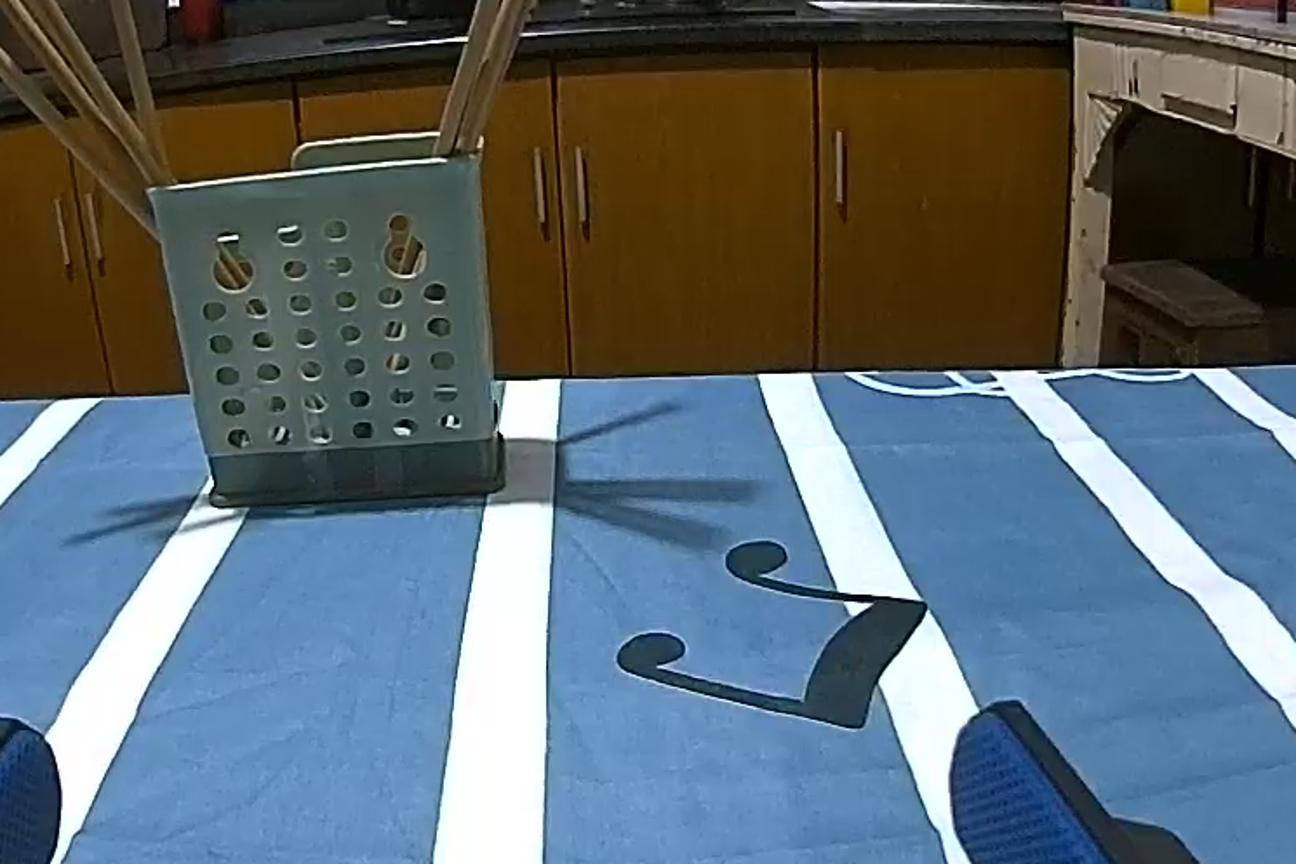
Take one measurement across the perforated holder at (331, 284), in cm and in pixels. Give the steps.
Actual size ≈ 12.9 cm
Edge pixels: (180, 335), (487, 310)
Size in the image = √((487 - 180)² + (335 - 310)²) = 308 px
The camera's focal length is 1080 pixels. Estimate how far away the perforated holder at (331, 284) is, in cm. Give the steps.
Distance = focal length × actual size / size in the image = 1080 × 12.9 / 308 = 45.2 cm
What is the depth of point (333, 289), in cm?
42.4
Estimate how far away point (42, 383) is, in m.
1.741
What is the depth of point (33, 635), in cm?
37.2
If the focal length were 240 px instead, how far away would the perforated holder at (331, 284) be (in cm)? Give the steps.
Distance = focal length × actual size / size in the image = 240 × 12.9 / 308 = 10.1 cm
